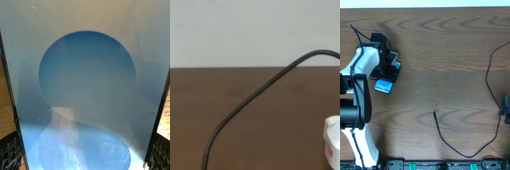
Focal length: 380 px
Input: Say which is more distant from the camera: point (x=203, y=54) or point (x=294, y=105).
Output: That's point (x=203, y=54).
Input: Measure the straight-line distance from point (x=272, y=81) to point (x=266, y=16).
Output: ~11.5 cm
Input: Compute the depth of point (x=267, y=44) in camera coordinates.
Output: 61.6 cm or so.
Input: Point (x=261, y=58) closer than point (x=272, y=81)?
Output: no
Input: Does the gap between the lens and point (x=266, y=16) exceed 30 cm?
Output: yes
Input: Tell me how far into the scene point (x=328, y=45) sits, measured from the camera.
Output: That's 62.3 cm.
